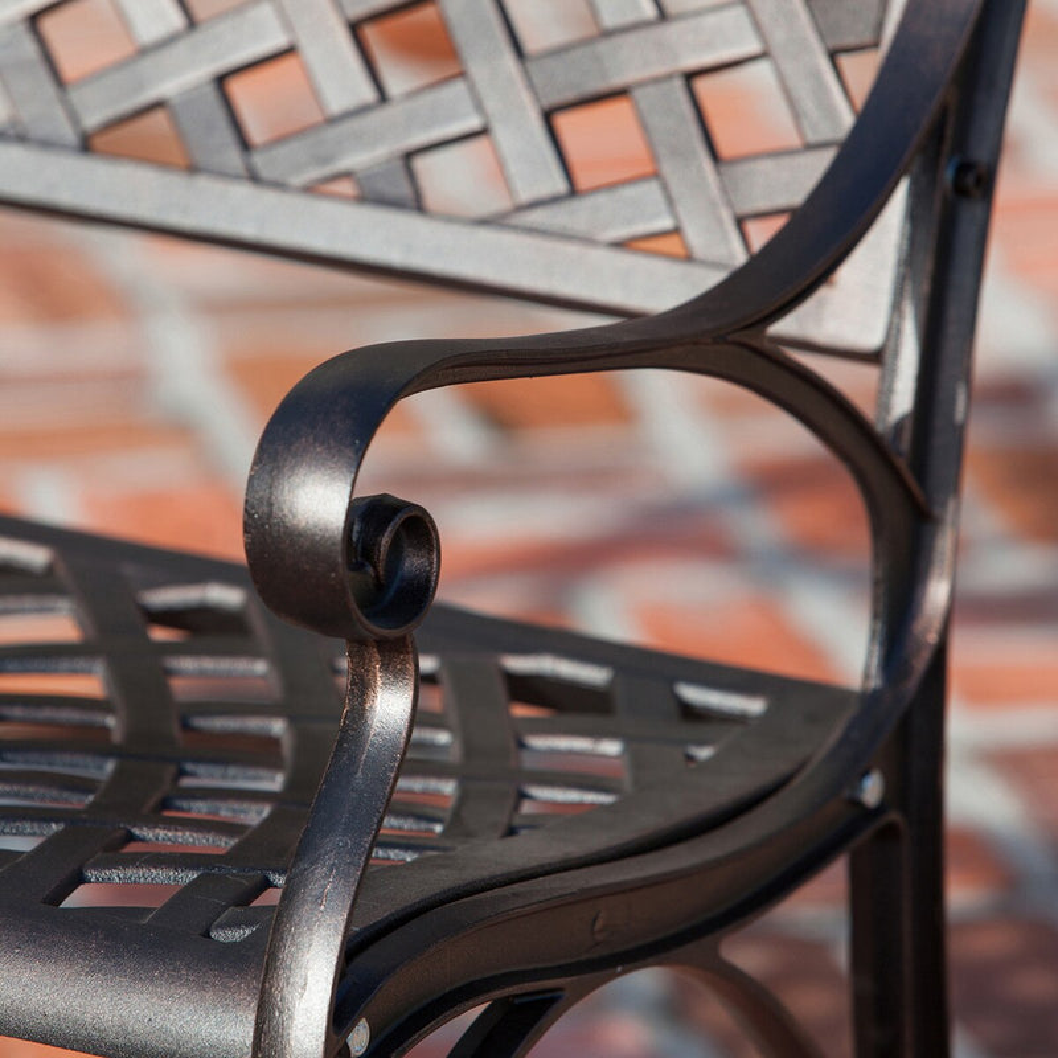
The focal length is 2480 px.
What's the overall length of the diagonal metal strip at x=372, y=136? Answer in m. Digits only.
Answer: 0.14
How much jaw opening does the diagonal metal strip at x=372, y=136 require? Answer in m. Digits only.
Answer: 0.03
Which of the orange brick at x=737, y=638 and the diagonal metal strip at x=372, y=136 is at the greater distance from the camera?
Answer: orange brick
